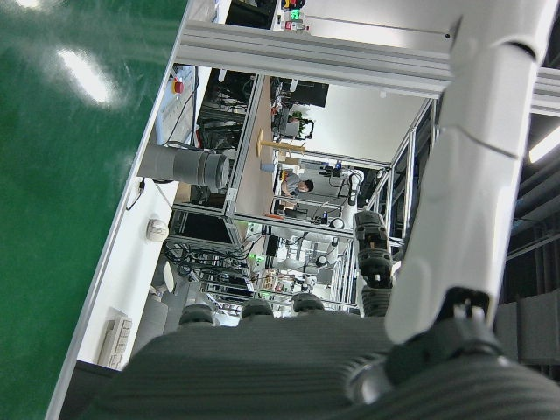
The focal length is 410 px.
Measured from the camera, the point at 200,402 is 8.5 centimetres away.
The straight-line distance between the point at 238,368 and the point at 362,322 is 4.2 centimetres.
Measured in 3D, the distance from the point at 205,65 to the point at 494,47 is 56.6 centimetres.
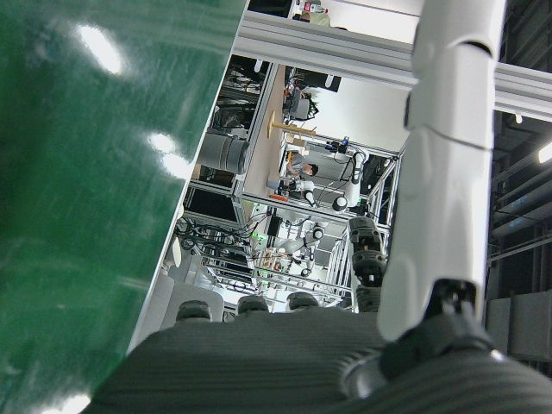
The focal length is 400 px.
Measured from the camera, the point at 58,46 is 11.9 centimetres away.
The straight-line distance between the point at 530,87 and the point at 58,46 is 61.5 centimetres.
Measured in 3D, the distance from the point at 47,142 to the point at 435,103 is 11.4 centimetres.
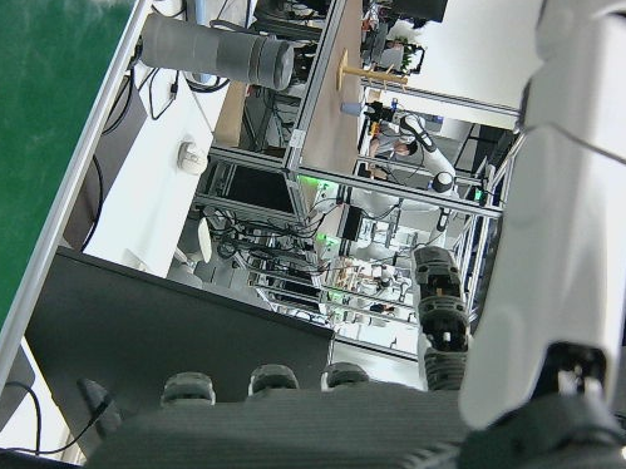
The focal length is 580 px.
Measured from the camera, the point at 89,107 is 28.5 centimetres away.
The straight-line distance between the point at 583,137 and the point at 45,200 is 23.4 centimetres.
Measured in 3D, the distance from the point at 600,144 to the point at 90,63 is 24.2 centimetres.
